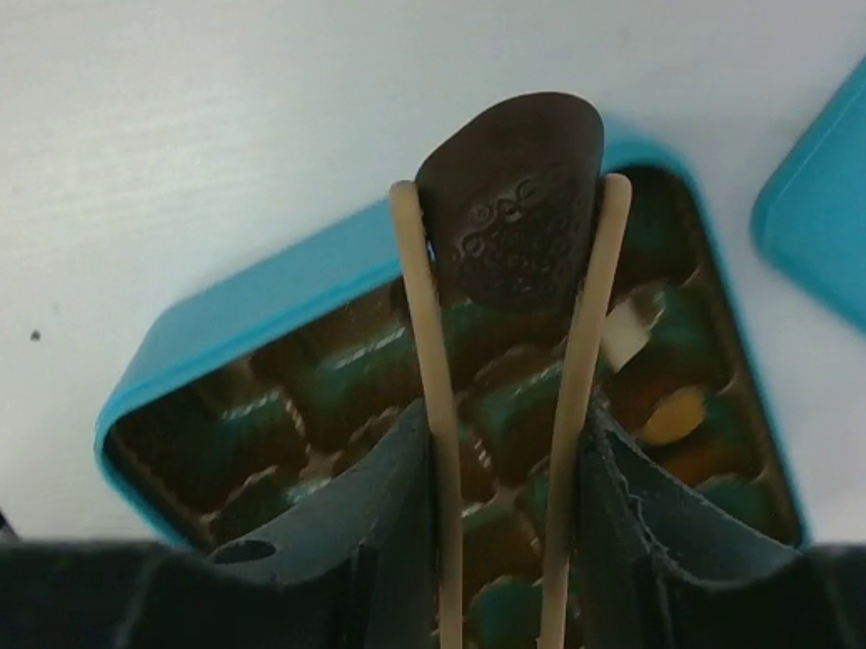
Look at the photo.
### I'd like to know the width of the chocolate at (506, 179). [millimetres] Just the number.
27

